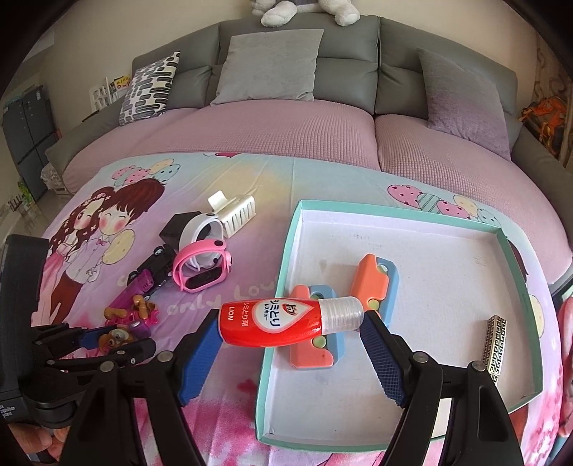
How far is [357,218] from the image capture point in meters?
0.242

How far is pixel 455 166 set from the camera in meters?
0.368

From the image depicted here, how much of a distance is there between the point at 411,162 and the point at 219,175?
15.18 inches

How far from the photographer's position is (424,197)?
286mm

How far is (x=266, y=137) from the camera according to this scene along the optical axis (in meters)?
0.439

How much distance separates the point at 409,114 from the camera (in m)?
0.635

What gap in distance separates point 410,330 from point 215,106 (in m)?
0.894

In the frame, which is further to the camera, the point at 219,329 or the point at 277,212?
the point at 277,212

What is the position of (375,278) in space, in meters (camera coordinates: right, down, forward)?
(0.073, 0.022, 0.180)

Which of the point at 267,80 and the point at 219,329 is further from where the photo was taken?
the point at 267,80

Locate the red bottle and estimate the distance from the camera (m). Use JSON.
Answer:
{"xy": [287, 321], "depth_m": 0.102}

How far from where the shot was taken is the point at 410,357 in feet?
0.232

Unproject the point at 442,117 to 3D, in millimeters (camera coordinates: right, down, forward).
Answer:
(505, -453, 496)

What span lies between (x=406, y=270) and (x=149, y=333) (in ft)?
0.879

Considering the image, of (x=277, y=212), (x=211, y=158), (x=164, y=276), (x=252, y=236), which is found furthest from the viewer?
(x=211, y=158)

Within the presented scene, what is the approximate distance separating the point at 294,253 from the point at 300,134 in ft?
1.121

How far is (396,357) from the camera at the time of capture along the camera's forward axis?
72 millimetres

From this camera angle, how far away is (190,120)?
593mm
